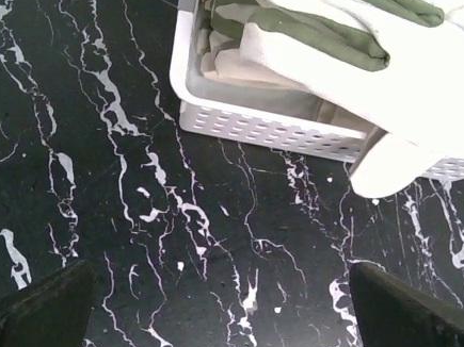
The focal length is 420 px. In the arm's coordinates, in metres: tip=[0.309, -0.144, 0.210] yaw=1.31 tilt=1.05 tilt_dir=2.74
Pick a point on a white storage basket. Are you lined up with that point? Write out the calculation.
White storage basket: at (272, 118)
Where the gripper would land if lowered vertically: (166, 280)
Error right in the picture ≈ 0.063 m
Error up in the picture ≈ 0.111 m
Picture right, in the arm's axes = (cos(yaw), sin(yaw)) = (cos(1.31), sin(1.31)) = (0.258, 0.966)
Picture up, in the arm's axes = (-sin(yaw), cos(yaw)) = (-0.966, 0.258)
Move = error right × picture right + error up × picture up = 0.063 × (0.258, 0.966) + 0.111 × (-0.966, 0.258) = (-0.091, 0.089) m
Goal = tip + move = (0.309, -0.144) + (-0.091, 0.089) = (0.218, -0.055) m
Length of the move = √((-0.091)² + 0.089²) = 0.127 m
Lined up (within 0.02 m)? 0.127 ≥ 0.02, so no
